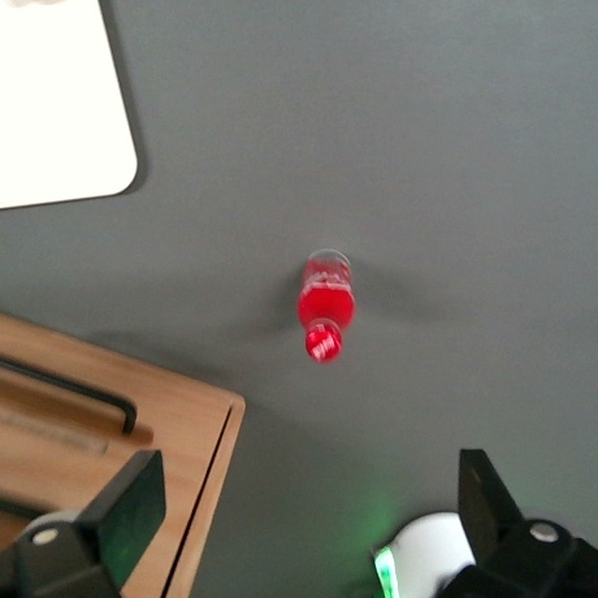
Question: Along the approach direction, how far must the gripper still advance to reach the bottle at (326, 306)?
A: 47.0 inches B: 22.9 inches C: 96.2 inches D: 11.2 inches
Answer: D: 11.2 inches

